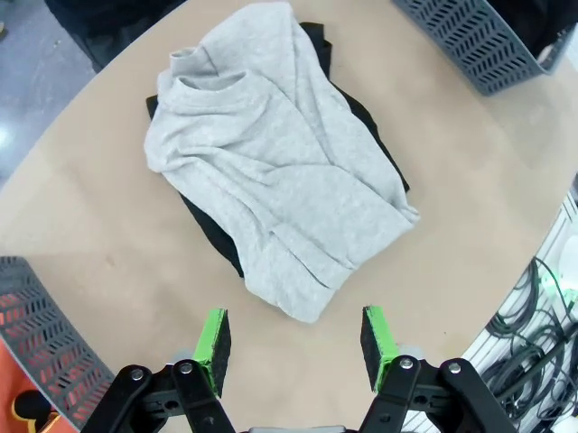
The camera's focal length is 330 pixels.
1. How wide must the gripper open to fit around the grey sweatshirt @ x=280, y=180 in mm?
about 176mm
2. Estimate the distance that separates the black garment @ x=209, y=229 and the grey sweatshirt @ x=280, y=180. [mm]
about 86mm
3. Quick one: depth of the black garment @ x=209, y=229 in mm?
about 318mm
